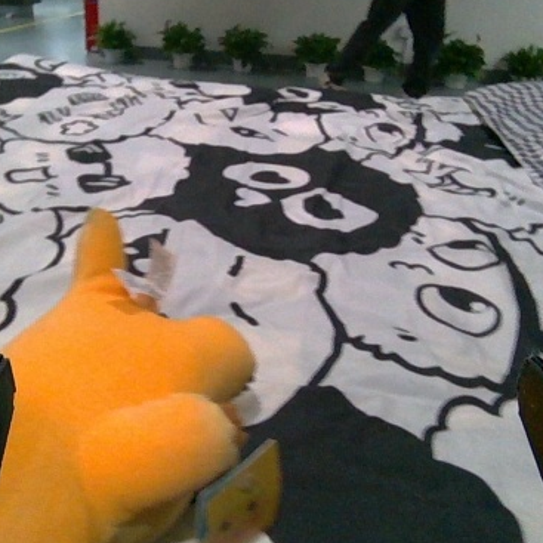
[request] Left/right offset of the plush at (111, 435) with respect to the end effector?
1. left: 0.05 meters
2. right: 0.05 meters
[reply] 1. left: 0.05 meters
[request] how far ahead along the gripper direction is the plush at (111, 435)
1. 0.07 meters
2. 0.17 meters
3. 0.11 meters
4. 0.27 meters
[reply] 3. 0.11 meters
